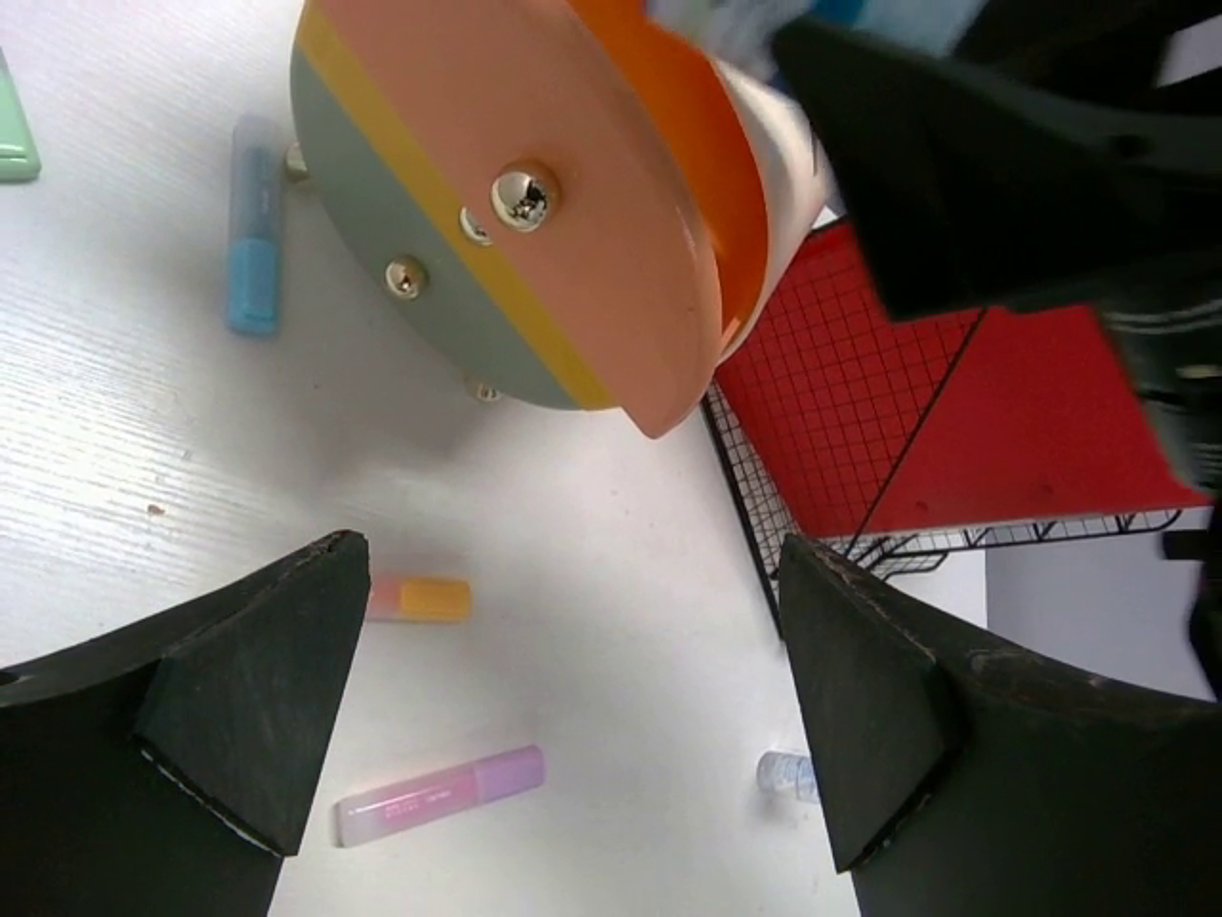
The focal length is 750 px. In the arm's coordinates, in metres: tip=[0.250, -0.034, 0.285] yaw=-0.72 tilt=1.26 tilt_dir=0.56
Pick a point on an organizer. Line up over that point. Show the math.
Organizer: pixel (516, 211)
Going straight down, the gripper lands at: (202, 614)
Error right in the picture ≈ 0.026 m
Error up in the picture ≈ 0.120 m
Picture right, in the arm's axes = (cos(yaw), sin(yaw)) = (cos(-0.72), sin(-0.72)) = (0.752, -0.659)
Picture up, in the arm's axes = (-sin(yaw), cos(yaw)) = (0.659, 0.752)
Move = error right × picture right + error up × picture up = 0.026 × (0.752, -0.659) + 0.120 × (0.659, 0.752) = (0.099, 0.073) m
Target = tip + move = (0.250, -0.034) + (0.099, 0.073) = (0.349, 0.039) m
Length of the move = √(0.099² + 0.073²) = 0.123 m
Already lined up (within 0.02 m)? 0.123 ≥ 0.02, so no
